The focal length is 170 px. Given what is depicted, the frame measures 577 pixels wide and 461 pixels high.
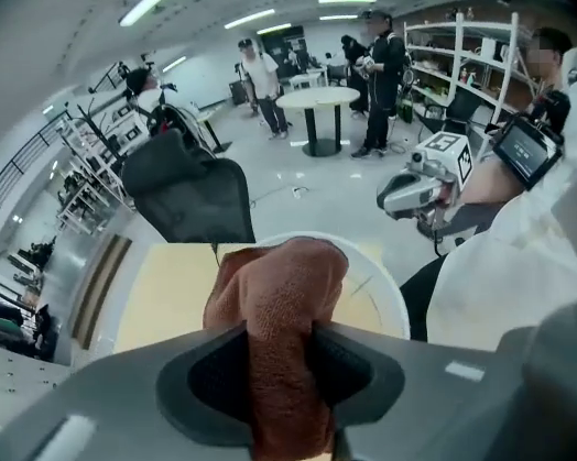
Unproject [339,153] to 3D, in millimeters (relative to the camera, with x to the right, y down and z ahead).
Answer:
(706, -1059, 2143)

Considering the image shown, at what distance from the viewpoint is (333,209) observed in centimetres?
159.2

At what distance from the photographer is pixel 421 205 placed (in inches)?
8.46

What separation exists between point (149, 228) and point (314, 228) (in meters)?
2.419

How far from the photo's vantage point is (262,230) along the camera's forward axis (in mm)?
1596

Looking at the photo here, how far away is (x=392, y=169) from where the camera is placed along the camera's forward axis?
5.888 feet

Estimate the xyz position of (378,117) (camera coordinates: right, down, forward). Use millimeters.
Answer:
(1100, -1384, 1695)

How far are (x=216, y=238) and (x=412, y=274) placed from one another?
139.0cm

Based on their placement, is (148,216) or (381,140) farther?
(381,140)

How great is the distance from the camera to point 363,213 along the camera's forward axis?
1503 mm

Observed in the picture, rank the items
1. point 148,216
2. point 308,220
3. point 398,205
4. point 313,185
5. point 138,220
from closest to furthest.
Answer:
point 398,205 → point 148,216 → point 308,220 → point 313,185 → point 138,220

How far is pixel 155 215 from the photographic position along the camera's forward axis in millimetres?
584

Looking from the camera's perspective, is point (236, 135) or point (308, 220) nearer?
point (308, 220)

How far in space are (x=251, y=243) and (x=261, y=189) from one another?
1418 millimetres

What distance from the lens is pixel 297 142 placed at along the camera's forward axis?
2519 mm

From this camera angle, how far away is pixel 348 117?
2.887 m

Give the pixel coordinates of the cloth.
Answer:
[283, 311]

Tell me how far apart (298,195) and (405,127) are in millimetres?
2561
